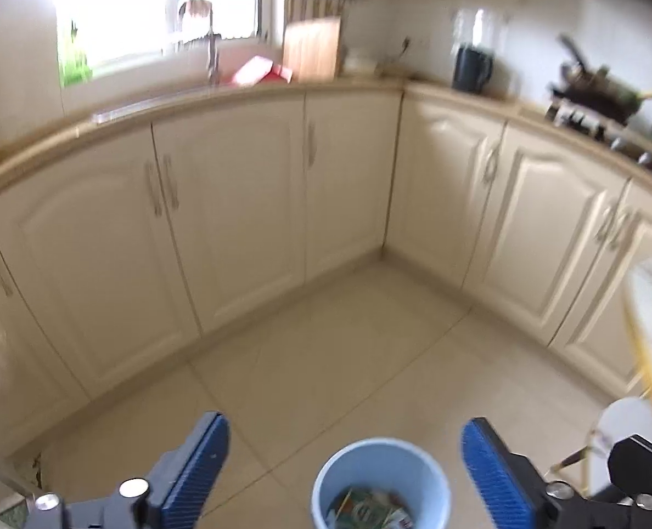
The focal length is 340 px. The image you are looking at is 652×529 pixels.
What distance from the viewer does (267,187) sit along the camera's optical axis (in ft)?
3.215

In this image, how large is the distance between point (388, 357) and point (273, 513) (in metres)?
0.609

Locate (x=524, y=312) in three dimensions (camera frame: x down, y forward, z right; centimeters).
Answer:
(14.4, 105.5, 70.3)

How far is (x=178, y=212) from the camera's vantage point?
81.9cm

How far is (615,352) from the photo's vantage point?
779 millimetres

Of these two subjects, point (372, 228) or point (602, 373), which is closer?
point (602, 373)

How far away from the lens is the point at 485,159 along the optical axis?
0.989 metres

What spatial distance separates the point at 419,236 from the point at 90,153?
117.1 cm

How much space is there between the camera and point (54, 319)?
66.6 cm

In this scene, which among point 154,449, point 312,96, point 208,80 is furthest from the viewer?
point 208,80

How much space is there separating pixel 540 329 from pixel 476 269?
12.69 inches

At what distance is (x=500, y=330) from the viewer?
45.47 inches

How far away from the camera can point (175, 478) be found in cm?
7.0

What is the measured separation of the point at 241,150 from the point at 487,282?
936mm

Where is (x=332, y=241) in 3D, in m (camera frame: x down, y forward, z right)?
(-0.087, 1.285, 0.023)

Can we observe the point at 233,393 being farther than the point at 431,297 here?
No

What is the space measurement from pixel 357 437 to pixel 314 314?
0.507 m

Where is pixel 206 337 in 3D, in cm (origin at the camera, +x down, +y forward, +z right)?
(23.3, 106.6, -40.2)

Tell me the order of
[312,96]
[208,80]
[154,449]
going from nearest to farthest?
1. [154,449]
2. [312,96]
3. [208,80]

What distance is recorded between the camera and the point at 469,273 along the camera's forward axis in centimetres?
120.7

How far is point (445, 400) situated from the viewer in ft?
3.013

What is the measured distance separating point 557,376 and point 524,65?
1332 mm
